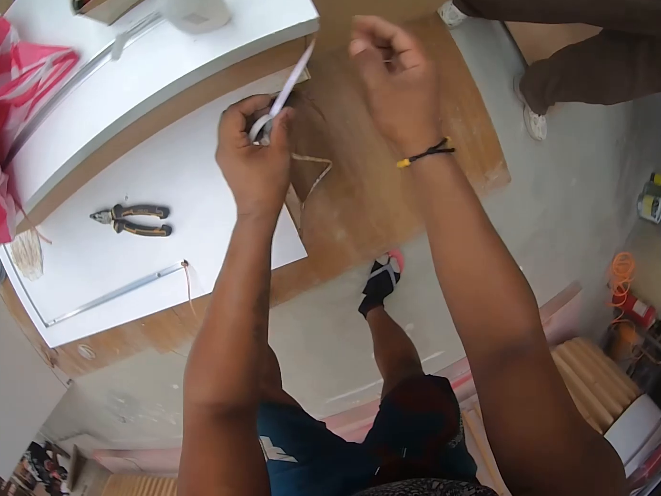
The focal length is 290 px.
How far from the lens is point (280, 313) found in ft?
3.15

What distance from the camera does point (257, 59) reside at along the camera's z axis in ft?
1.19

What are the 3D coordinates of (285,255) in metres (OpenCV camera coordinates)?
(-0.080, 0.013, 0.512)

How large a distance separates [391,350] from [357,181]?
0.48 m

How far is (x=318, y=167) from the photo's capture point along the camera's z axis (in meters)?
0.81

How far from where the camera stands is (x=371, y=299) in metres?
0.99

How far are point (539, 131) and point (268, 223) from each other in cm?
111.6

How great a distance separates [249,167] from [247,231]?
2.69 inches

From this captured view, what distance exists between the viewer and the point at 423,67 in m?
0.20

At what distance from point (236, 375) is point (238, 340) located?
0.04 m

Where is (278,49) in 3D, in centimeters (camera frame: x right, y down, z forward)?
(-7.3, -29.6, 36.0)

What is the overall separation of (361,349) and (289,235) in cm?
81.2

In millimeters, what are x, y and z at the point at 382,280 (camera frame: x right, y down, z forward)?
(180, 111, 996)

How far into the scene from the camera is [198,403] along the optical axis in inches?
9.73

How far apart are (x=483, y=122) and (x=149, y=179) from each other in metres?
0.91

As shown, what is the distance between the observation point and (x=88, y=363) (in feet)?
3.46

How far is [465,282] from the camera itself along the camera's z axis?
26.7cm

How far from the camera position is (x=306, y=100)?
756mm
